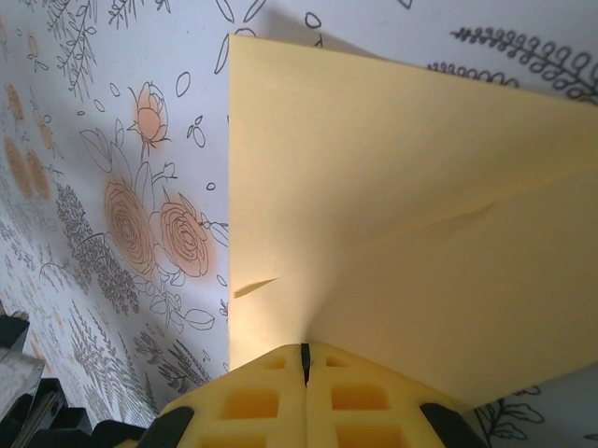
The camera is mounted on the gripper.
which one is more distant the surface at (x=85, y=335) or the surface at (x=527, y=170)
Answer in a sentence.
The surface at (x=85, y=335) is farther.
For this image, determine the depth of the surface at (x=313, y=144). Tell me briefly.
Approximately 7.2 cm.
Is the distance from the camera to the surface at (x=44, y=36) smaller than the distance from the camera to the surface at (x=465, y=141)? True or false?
False
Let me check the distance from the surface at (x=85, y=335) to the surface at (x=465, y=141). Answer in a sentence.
I get 27.9 cm.
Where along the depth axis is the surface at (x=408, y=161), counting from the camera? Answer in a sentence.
I'd estimate 6.1 cm.
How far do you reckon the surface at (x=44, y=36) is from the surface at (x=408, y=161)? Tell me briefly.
Looks like 15.8 cm.
